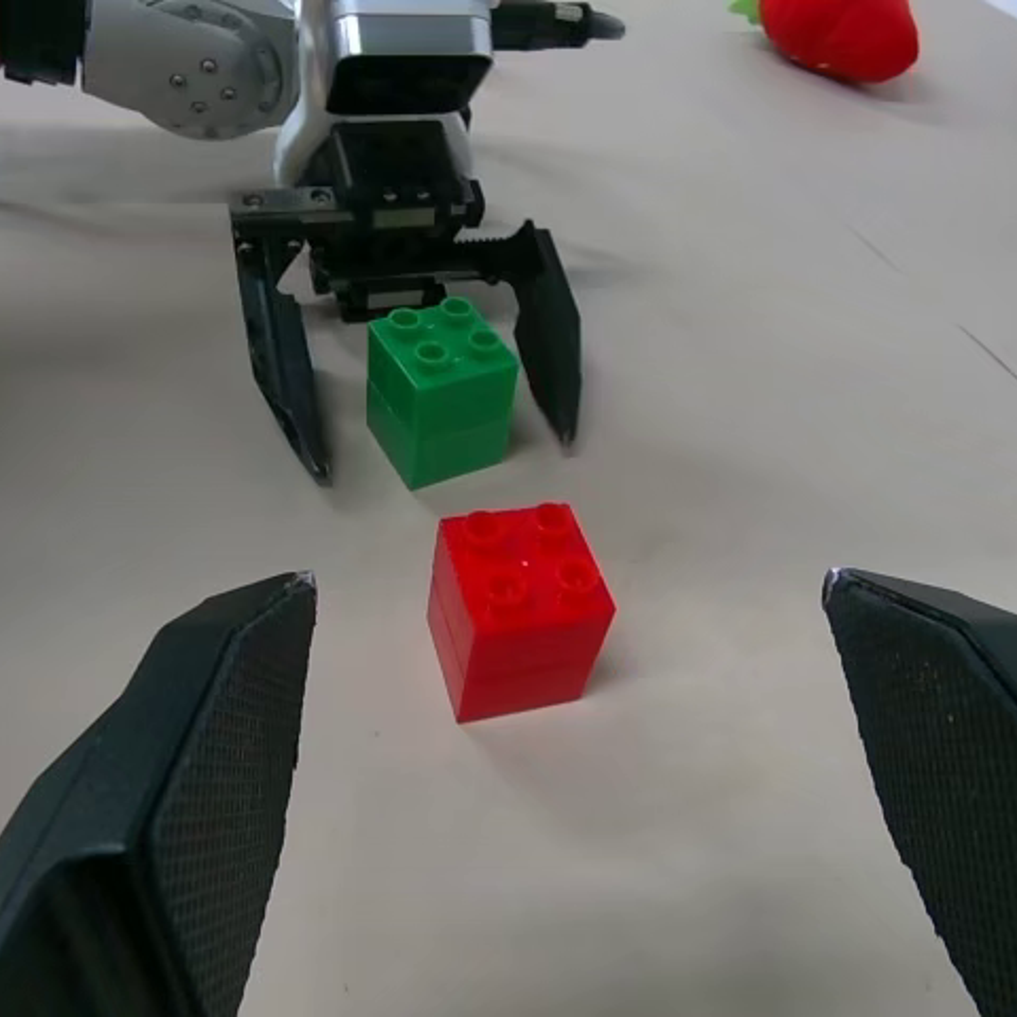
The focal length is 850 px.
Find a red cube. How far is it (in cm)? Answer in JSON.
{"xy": [518, 609], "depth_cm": 16.5}
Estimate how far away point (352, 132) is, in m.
0.24
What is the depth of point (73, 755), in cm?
6.3
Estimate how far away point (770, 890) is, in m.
0.16
